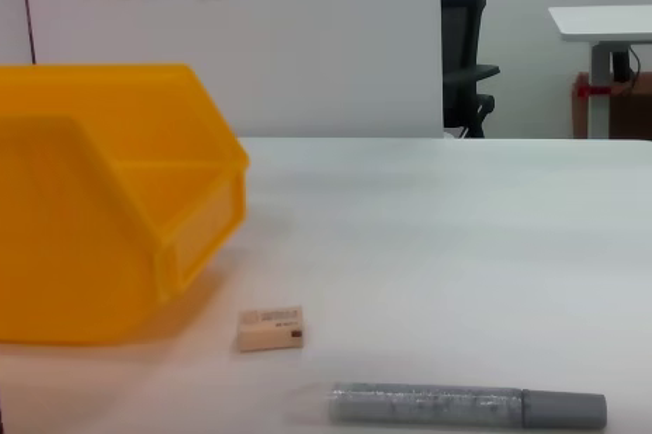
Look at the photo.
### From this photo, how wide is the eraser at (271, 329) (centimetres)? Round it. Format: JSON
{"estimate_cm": 2}

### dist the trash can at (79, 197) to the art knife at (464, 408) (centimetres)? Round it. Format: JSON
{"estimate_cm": 20}

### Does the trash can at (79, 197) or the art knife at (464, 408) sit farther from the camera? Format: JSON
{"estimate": "trash can"}

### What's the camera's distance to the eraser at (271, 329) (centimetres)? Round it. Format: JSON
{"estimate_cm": 41}

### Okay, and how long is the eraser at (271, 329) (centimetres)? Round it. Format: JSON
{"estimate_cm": 3}

